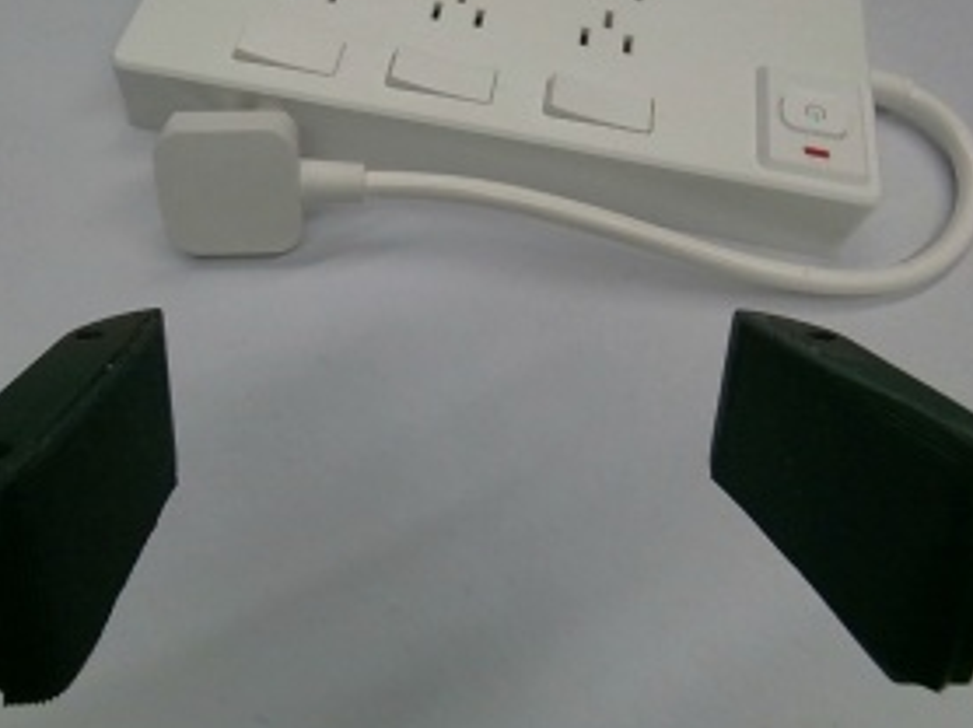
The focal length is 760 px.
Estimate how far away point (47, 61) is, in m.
0.24
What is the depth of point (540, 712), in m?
0.16
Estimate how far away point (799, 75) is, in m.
0.21
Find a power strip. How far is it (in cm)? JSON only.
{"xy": [624, 78], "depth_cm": 21.4}
